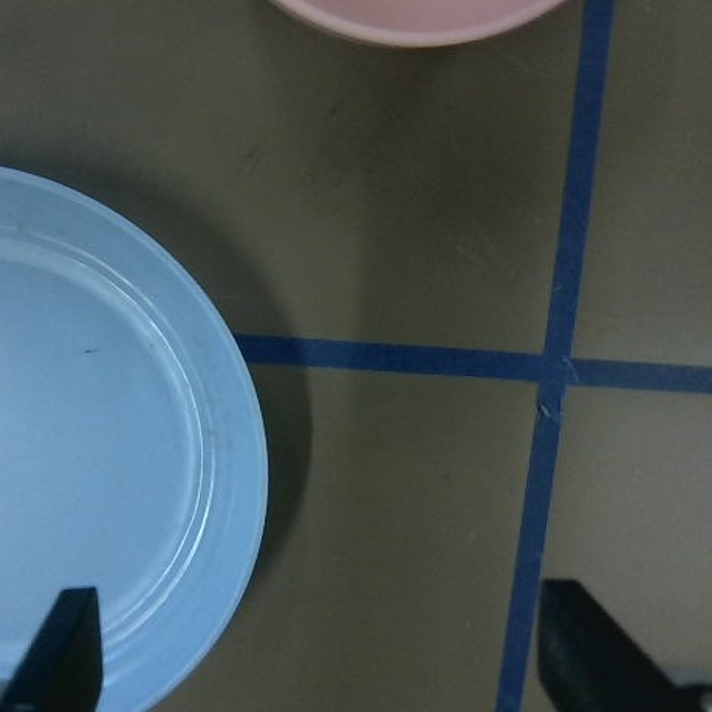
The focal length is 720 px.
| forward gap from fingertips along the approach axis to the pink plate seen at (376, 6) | 70 mm |
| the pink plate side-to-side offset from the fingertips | right: 23 mm |
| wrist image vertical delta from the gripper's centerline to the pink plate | up: 154 mm |
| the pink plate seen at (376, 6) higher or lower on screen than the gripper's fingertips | higher |
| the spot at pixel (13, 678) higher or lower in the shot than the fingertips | lower |
